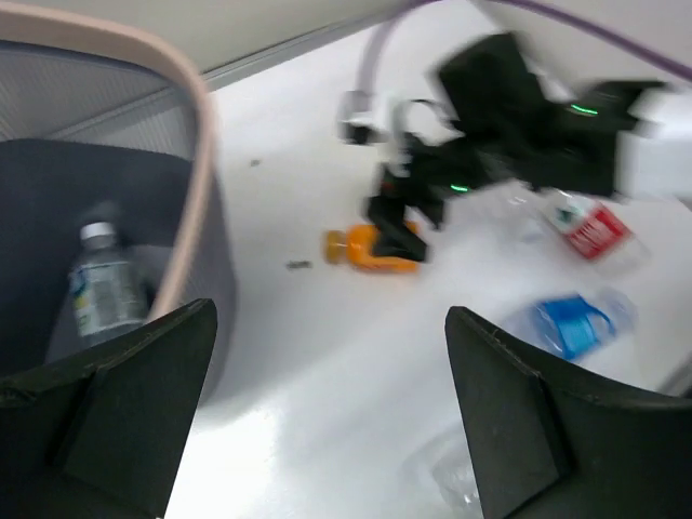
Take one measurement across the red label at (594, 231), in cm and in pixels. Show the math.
Physical size ≈ 4.9 cm
Edge pixels: (585, 220), (610, 249)
Apparent size = √((610 − 585)² + (249 − 220)²) = 38 px
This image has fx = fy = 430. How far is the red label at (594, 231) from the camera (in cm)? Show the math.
Distance = focal length × physical size ÷ apparent size = 430 × 4.9 ÷ 38 = 55.4 cm
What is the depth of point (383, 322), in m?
0.528
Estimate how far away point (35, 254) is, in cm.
41.4
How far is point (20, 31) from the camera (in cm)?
27.1
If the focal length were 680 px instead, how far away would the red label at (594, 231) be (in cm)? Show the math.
Distance = focal length × physical size ÷ apparent size = 680 × 4.9 ÷ 38 = 87.7 cm
